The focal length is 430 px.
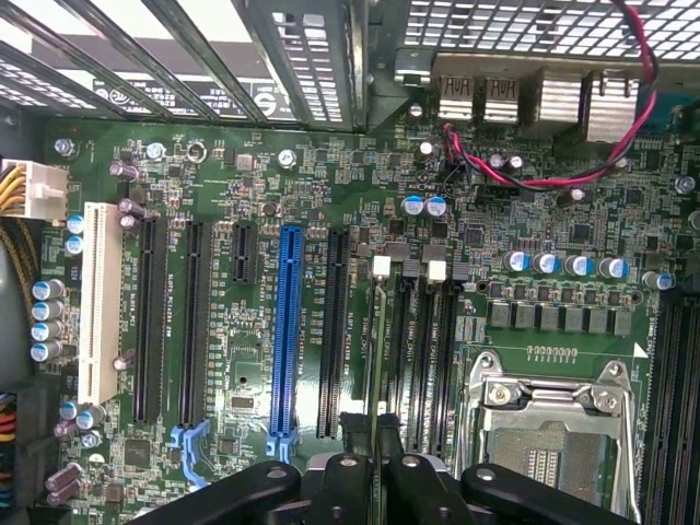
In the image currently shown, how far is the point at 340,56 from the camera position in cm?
11.2

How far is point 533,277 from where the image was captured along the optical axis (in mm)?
186

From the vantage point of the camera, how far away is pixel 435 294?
0.605 feet

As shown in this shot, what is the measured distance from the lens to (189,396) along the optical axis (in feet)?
0.621

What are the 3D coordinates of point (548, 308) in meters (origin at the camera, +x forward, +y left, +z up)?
(0.182, -0.085, -0.018)

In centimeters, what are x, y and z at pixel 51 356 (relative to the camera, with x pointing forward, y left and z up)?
(18.9, 13.2, -3.9)

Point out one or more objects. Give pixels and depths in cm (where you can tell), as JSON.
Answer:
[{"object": "ram", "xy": [376, 361]}, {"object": "CPU socket", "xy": [548, 438], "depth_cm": 18.6}]

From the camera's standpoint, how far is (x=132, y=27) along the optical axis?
10.7cm

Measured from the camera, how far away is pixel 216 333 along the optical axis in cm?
19.3

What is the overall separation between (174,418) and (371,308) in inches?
4.04

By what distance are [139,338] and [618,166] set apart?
0.704ft

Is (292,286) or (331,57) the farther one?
(292,286)

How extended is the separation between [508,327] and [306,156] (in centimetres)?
11.5

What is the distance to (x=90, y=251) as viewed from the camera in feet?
0.587

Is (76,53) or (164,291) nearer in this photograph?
(76,53)

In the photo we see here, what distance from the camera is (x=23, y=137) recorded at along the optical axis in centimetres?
18.6

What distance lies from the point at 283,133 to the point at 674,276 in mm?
180
